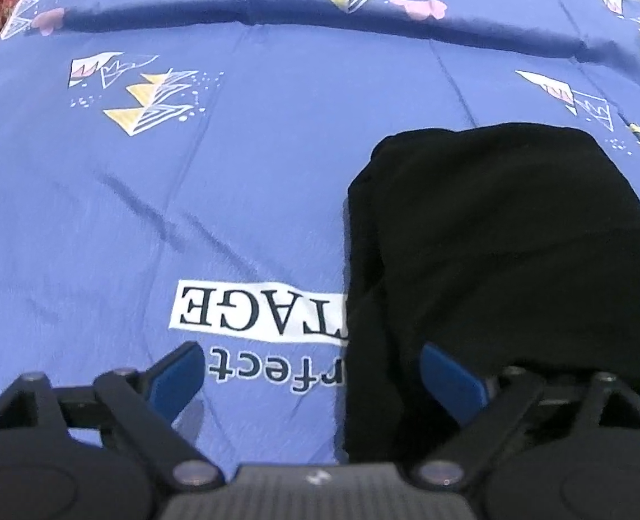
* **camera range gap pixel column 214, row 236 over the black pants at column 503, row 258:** 7.7 cm.
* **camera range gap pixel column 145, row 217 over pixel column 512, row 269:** 8.8 cm.
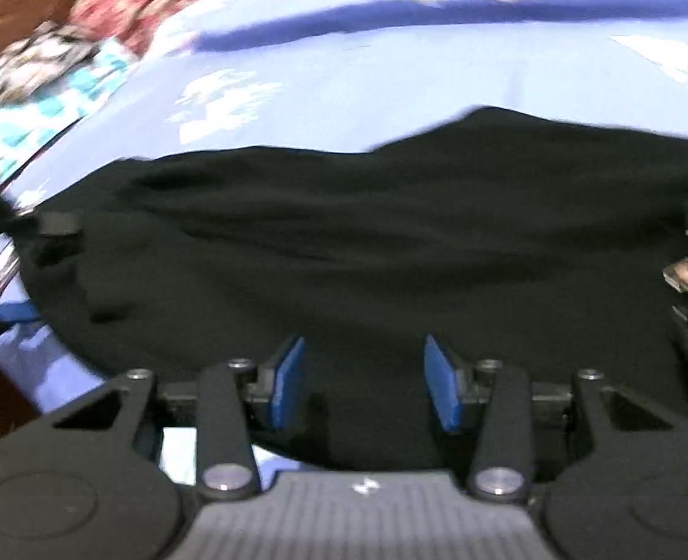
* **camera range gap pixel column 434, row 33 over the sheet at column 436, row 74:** 9.1 cm.
